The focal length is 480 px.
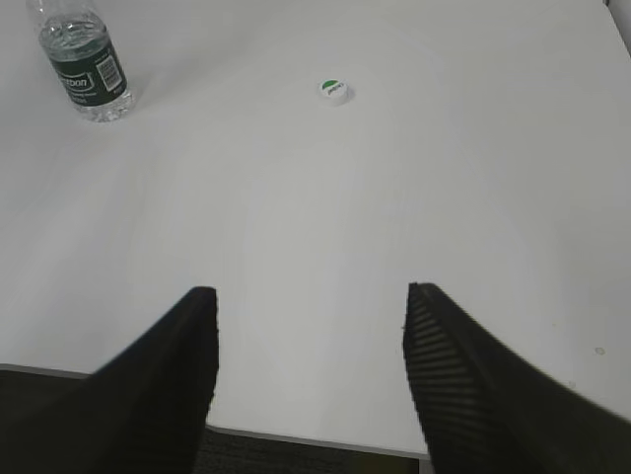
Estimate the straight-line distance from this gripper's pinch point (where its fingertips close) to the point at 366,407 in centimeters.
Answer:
21.0

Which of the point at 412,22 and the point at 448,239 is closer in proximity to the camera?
the point at 448,239

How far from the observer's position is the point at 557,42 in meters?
0.572

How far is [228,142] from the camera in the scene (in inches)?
18.79

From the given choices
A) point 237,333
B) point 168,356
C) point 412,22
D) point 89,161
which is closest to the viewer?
point 168,356

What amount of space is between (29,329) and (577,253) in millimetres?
422

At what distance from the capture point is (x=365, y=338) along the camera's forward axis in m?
0.336

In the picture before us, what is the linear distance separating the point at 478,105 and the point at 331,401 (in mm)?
341

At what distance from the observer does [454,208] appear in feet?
1.346

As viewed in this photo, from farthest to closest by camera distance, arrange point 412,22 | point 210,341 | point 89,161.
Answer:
point 412,22
point 89,161
point 210,341

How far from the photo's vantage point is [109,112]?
0.510 meters

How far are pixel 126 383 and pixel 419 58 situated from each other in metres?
0.547

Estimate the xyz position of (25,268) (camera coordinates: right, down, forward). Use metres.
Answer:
(-0.240, 0.040, 0.399)

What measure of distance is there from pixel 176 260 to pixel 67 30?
245 millimetres

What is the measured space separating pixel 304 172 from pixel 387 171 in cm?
7.7

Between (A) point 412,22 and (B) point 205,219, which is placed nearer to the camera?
(B) point 205,219

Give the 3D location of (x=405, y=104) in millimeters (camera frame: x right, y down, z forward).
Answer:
(91, -120, 506)

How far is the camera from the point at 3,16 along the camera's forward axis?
2.159 ft

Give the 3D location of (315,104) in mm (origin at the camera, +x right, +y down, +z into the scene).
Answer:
(-3, -122, 512)

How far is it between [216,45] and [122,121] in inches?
6.22

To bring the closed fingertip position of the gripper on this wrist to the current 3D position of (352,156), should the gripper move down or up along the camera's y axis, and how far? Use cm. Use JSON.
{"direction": "up", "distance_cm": 8.5}

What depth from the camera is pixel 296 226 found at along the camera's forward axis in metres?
0.403

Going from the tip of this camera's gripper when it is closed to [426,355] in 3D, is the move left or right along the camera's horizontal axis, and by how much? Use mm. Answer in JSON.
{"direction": "right", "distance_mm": 24}

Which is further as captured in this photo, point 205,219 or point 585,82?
point 585,82

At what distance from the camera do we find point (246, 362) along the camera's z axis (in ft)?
1.104

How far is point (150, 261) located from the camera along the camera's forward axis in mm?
392

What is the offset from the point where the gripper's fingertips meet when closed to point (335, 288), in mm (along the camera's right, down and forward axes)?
(14, 27, 242)
